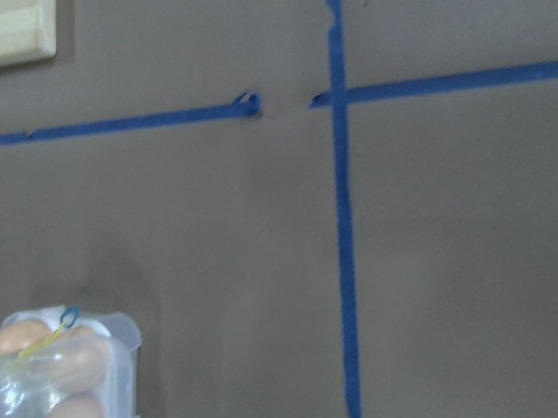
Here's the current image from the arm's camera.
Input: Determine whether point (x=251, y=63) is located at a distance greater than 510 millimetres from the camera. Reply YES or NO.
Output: NO.
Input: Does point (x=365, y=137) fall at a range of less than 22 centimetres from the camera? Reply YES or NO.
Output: NO.
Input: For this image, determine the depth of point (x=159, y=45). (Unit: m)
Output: I'd estimate 0.342 metres.
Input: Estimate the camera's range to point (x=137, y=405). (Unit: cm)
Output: 35.0 centimetres.
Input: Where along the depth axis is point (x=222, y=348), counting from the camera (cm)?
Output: That's 32.5 centimetres.
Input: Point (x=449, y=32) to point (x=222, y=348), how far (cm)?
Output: About 25.2 centimetres.
